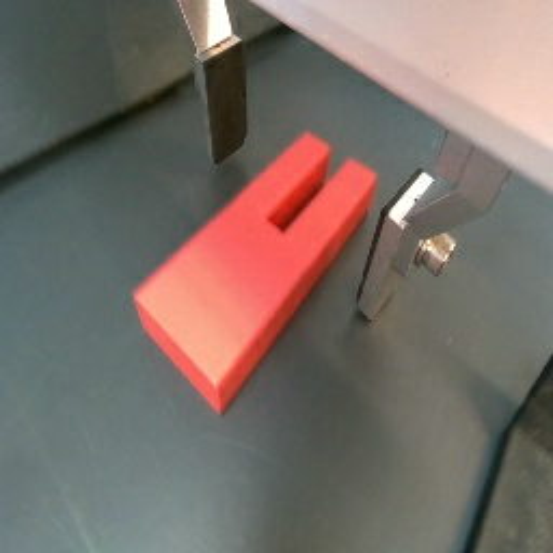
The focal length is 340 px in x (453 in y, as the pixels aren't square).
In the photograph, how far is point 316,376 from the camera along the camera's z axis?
0.12m

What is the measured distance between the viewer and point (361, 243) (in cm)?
15.1

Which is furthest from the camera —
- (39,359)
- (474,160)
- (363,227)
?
(363,227)

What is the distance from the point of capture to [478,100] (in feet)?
0.20

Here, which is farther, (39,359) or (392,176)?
(392,176)

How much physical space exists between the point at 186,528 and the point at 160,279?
0.192ft

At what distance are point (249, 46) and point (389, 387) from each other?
200 millimetres

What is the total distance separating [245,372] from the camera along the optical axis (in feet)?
0.37

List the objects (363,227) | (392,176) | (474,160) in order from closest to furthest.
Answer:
1. (474,160)
2. (363,227)
3. (392,176)

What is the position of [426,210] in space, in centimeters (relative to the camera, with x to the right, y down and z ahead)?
(4.5, -1.5, 9.7)

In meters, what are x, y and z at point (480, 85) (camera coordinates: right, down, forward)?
(0.037, -0.026, 0.059)

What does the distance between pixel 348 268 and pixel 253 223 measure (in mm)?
43

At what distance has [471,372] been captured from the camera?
120 mm

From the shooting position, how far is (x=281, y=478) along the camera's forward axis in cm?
10.1

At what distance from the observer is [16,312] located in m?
0.13

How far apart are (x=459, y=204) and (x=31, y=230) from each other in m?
0.17

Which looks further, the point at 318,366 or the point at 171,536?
the point at 318,366

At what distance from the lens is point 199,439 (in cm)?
10.5

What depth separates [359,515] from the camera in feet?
0.32

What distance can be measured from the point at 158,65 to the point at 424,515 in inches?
8.12

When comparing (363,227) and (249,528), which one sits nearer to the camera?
(249,528)

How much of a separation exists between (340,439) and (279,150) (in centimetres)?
12.0

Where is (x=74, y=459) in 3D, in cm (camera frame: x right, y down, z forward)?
(-5.9, 4.1, 10.1)
